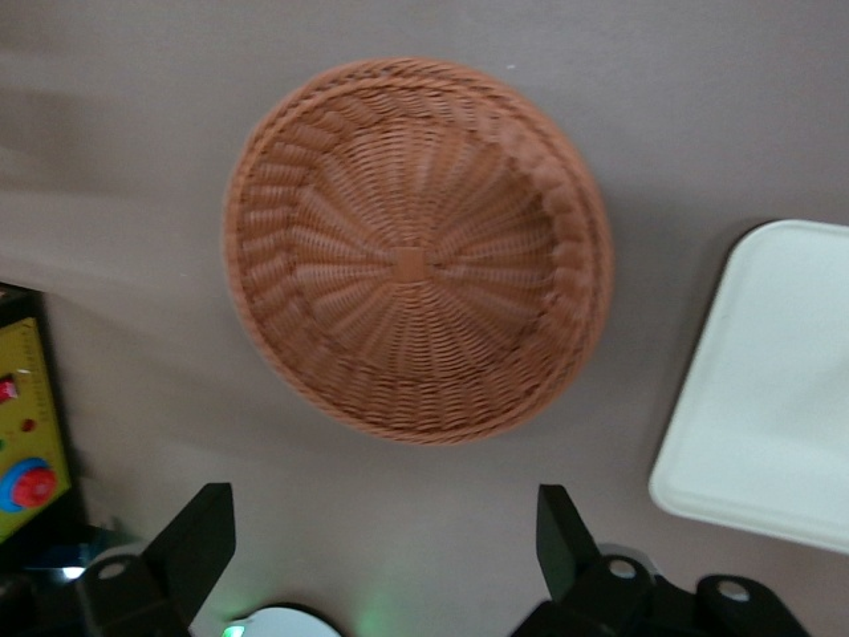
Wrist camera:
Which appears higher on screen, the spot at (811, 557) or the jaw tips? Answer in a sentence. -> The jaw tips are higher in the image.
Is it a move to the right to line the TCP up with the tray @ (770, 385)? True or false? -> True.
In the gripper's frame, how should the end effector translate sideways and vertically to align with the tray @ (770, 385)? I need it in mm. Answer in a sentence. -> To line the gripper up with the tray @ (770, 385) in its own frame, it should move 284 millimeters to the right and 35 millimeters down.
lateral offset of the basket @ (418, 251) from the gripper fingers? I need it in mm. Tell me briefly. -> Roughly 6 millimeters to the right for the basket @ (418, 251).
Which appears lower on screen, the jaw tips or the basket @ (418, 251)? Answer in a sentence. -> In the photo, the jaw tips appear lower than the basket @ (418, 251).
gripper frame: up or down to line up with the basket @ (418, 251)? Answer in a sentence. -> In the gripper frame, the vertical direction toward the basket @ (418, 251) is up.
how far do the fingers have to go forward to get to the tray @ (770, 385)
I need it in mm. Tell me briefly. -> 236 millimeters.
